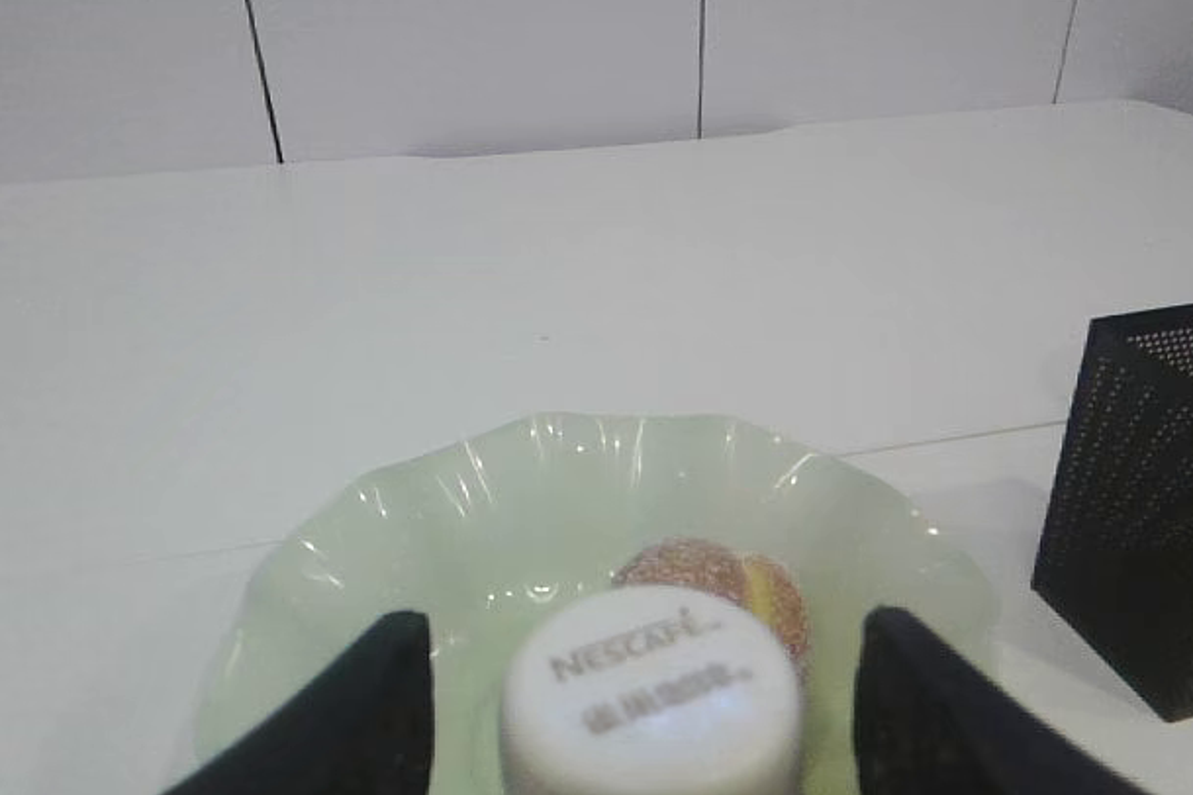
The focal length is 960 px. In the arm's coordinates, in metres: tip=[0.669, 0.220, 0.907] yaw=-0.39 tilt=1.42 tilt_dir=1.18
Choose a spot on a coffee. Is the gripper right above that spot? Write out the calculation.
Coffee: pixel (651, 752)
Where the gripper would land: (646, 678)
Error right in the image ~ 0.000 m
Error up in the image ~ -0.026 m
Image right, in the arm's axes = (cos(yaw), sin(yaw)) = (cos(-0.39), sin(-0.39)) = (0.925, -0.380)
Image up, in the arm's axes = (-sin(yaw), cos(yaw)) = (0.380, 0.925)
Move = error right * image right + error up * image up = 0.000 * (0.925, -0.380) + (-0.026) * (0.380, 0.925) = (-0.010, -0.024) m
Goal = tip + move = (0.669, 0.220) + (-0.010, -0.024) = (0.659, 0.196) m
Distance to move = sqrt((-0.010)**2 + (-0.024)**2) = 0.026 m
Lined up (within 0.02 m)? 0.026 >= 0.02, so no
